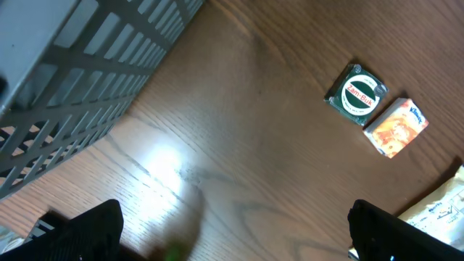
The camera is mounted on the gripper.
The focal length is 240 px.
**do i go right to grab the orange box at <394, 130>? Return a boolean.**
True

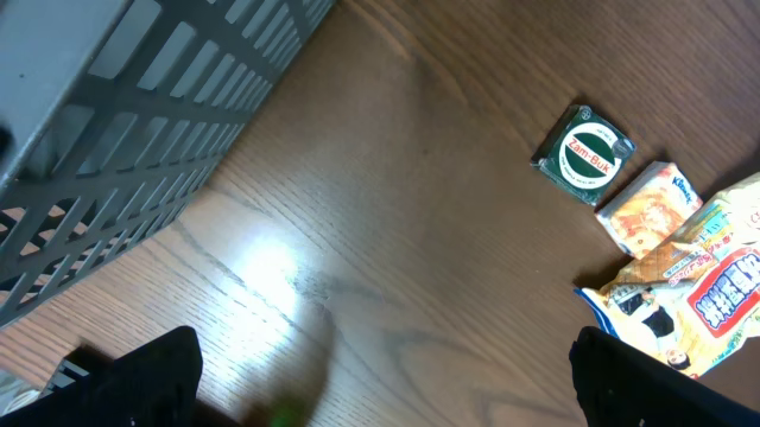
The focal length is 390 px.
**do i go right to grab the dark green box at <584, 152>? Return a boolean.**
True

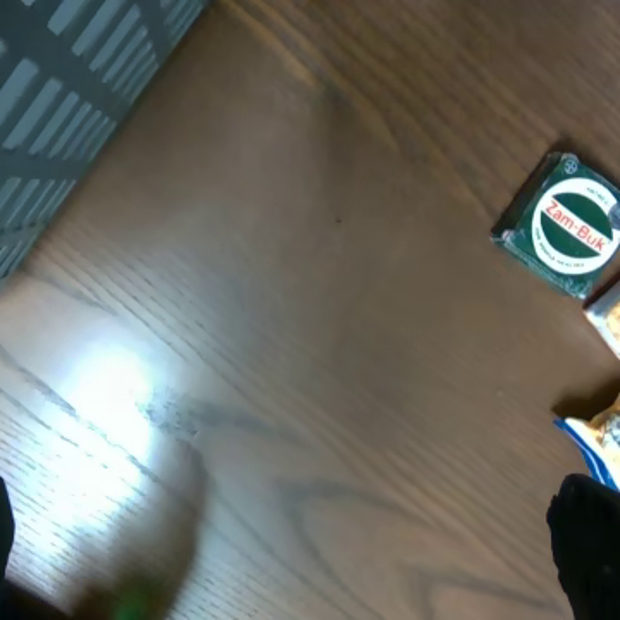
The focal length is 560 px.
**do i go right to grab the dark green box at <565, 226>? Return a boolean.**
True

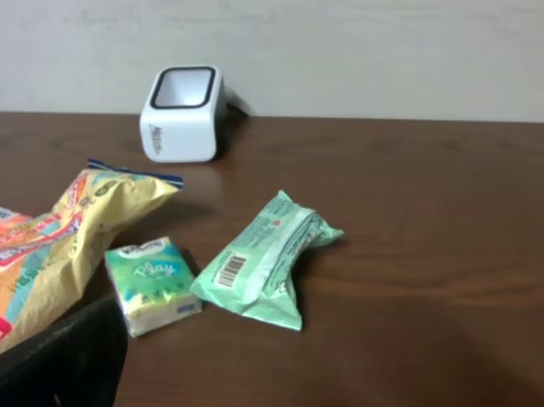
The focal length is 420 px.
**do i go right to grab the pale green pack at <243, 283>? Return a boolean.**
False

